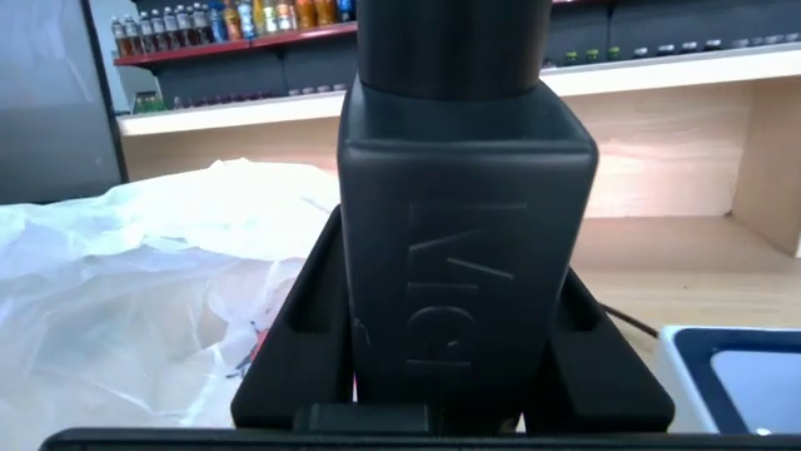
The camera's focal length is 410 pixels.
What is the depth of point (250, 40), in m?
1.694
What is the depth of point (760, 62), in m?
0.292
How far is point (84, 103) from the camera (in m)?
0.442
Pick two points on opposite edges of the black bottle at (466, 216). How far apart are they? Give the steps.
Real size ≈ 3.5 cm
Opposite edges: (343, 216), (582, 216)
Size in the image = 582 − 343 = 239 px
